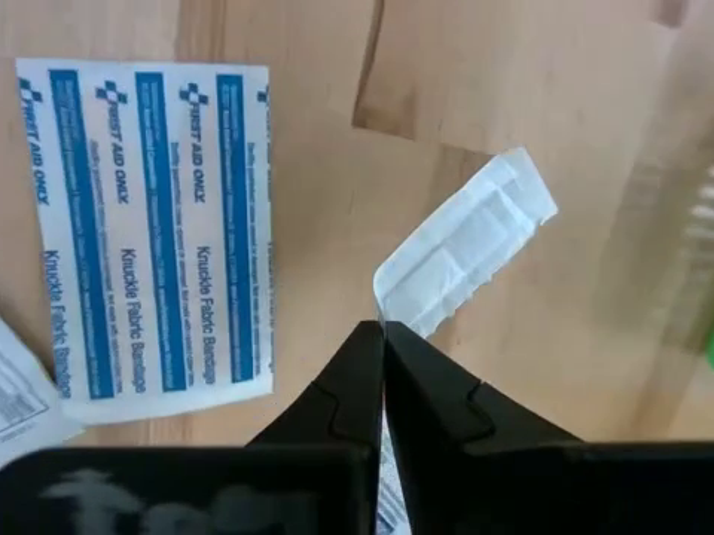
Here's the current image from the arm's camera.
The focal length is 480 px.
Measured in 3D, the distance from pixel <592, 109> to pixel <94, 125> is 5 in.
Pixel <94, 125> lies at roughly 4 in from the camera.
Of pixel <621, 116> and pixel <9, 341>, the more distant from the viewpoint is pixel <621, 116>.
